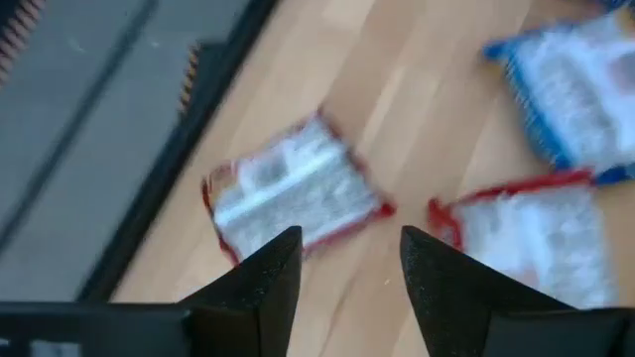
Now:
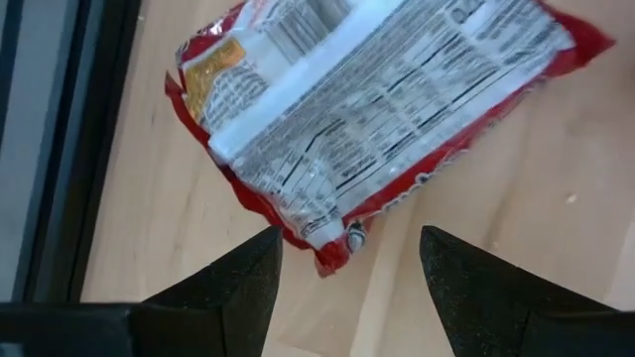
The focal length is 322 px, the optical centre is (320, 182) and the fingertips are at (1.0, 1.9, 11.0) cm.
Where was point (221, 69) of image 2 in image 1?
[227, 186]
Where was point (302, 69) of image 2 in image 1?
[260, 195]
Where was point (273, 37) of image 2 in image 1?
[252, 177]
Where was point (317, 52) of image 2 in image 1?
[268, 188]
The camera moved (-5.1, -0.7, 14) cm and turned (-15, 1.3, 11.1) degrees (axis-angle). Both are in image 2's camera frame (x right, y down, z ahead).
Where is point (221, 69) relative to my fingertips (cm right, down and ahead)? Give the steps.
Match in image 1: (227, 186)
Lens distortion: small
With the camera's turn undone = (227, 186) rotated by (15, -1.3, -11.1) degrees = (211, 120)
Disparity in y = 120 - 69 = 51 px
Pixels from centre = 120 - 182 = -62 px
Depth = (focal length * move down - pixels from centre * move ahead) / disparity = (322 * (-0.7) - (-62) * 14) / 51 = (-225.4 - (-868)) / 51 = 642.6 / 51 = 12.6 cm
Right of the camera = (x - centre x) * depth / focal length = (221 - 320) * 12.6 / 322 = -3.9 cm
Down from the camera = (y - centre y) * depth / focal length = (69 - 182) * 12.6 / 322 = -4.4 cm
From the fingertips = (right, down, depth) - fingertips = (-3.9, -4.4, 12.6) - (1.0, 1.9, 11.0) = (-4.9, -6.3, 1.6) cm
Would closing now pinch that exact spot? no
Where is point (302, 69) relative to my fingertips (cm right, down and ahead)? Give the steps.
Match in image 1: (260, 195)
Lens distortion: small
With the camera's turn undone = (260, 195) rotated by (15, -1.3, -11.1) degrees = (247, 122)
Disparity in x = 247 - 302 = -55 px
Pixels from centre = 247 - 320 = -73 px
Depth = (focal length * move right - pixels from centre * move ahead) / disparity = (322 * (-5.1) - (-73) * 14) / (-55) = (-1642.2 - (-1022)) / (-55) = -620.2 / (-55) = 11.3 cm
Right of the camera = (x - centre x) * depth / focal length = (302 - 320) * 11.3 / 322 = -0.6 cm
Down from the camera = (y - centre y) * depth / focal length = (69 - 182) * 11.3 / 322 = -4.0 cm
From the fingertips = (right, down, depth) - fingertips = (-0.6, -4.0, 11.3) - (1.0, 1.9, 11.0) = (-1.6, -5.9, 0.3) cm
Would closing now pinch that exact spot? no
